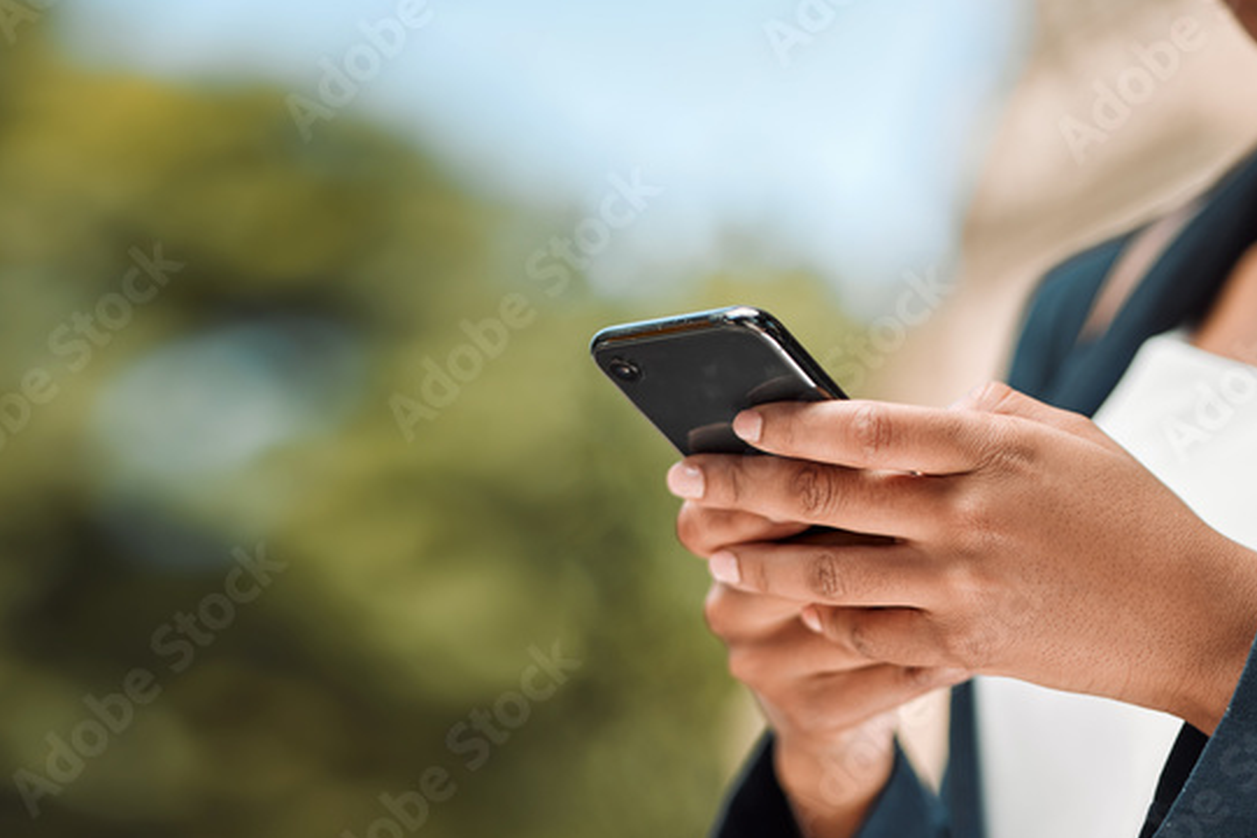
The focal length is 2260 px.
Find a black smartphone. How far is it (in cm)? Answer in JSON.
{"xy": [708, 373], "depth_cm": 69.1}
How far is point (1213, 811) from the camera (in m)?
0.661
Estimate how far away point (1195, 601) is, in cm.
66.1
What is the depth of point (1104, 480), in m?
0.658
